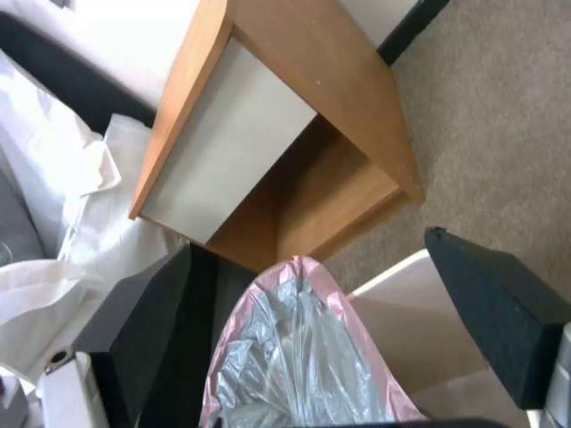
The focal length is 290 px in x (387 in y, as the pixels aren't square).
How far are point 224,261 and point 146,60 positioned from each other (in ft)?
1.442

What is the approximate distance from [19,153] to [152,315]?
30.48 inches

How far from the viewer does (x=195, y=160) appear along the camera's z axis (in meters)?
0.475

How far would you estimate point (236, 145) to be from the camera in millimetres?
457

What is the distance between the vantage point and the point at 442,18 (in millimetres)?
634

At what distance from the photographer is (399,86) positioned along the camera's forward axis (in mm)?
692

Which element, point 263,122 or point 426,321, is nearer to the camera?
point 426,321

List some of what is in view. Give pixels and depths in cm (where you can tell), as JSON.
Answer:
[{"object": "pale bin wall", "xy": [410, 332], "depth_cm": 33.3}, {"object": "bag", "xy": [297, 356]}]

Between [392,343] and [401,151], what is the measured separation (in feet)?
1.056

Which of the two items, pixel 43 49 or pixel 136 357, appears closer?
pixel 136 357

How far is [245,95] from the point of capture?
398 mm

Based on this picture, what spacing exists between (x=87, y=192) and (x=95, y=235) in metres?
0.080

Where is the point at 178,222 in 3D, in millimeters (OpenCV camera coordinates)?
(-220, 12, 588)

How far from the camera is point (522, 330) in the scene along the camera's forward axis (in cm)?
7.5

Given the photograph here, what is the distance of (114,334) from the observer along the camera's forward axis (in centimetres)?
7.5

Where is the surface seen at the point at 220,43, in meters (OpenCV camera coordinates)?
(-0.076, -0.149, 0.331)

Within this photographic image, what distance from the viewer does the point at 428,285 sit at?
10.66 inches

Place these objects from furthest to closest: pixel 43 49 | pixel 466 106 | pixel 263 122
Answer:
pixel 43 49
pixel 466 106
pixel 263 122
